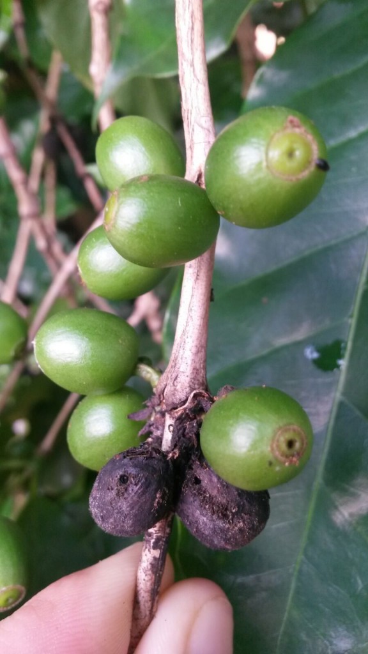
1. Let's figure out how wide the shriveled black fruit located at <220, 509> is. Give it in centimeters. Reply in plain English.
Probably around 1.3 centimetres.
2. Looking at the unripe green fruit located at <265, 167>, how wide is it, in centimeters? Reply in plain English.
Looks like 1.4 centimetres.
